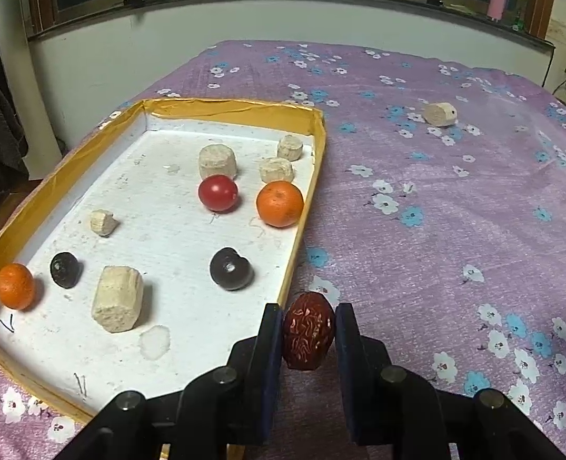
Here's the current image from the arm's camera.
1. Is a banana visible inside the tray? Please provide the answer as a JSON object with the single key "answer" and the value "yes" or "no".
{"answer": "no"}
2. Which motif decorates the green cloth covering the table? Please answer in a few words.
Flowers, but the cloth is purple.
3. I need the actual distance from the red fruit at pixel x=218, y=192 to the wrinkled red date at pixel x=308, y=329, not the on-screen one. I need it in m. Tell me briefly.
The distance is about 0.155 meters.
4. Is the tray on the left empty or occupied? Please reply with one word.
Occupied
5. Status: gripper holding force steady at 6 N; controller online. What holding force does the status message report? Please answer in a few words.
A holding force of 6 N.
